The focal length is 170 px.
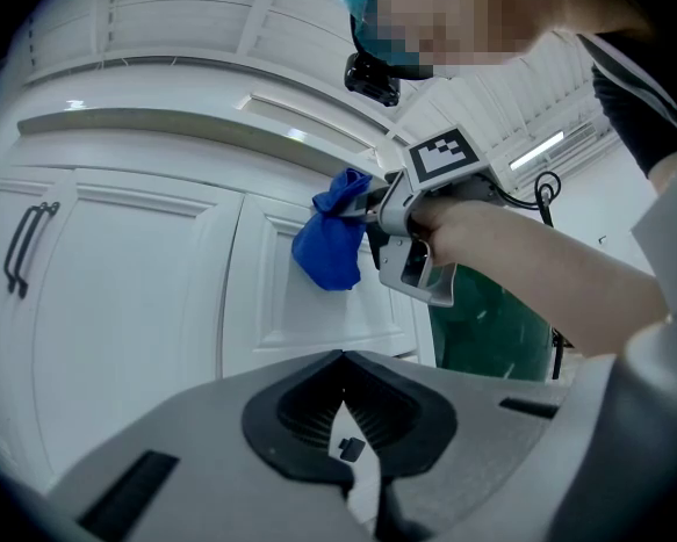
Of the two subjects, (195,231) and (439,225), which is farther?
(195,231)

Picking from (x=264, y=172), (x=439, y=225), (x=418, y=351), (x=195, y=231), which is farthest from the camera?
(x=418, y=351)

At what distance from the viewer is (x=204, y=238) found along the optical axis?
0.173 m

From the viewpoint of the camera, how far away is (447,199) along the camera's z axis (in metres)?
0.131

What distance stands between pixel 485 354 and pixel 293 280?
86.5 centimetres

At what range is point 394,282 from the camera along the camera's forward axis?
153mm

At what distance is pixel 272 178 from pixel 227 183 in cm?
6.8

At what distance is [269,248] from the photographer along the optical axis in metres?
0.209

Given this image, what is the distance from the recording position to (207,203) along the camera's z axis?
183 millimetres

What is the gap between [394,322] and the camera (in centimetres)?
27.8

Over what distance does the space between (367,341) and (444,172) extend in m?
0.222

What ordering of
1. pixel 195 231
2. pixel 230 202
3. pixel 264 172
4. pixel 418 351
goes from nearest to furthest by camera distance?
pixel 195 231 → pixel 230 202 → pixel 264 172 → pixel 418 351

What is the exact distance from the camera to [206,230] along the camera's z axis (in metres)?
0.176

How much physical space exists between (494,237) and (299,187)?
262mm

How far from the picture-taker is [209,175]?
0.193m

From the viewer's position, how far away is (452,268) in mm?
172

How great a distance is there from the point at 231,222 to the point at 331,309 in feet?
0.558

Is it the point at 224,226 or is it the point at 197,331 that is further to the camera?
the point at 224,226

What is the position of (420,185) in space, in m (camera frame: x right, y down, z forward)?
(0.065, -0.069, 0.124)

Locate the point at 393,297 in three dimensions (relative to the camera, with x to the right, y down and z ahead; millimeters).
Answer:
(94, 46, 292)

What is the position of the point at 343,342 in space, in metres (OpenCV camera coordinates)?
(0.006, 0.094, 0.219)

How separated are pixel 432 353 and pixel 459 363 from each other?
1.997 ft

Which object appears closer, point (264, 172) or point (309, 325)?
point (309, 325)
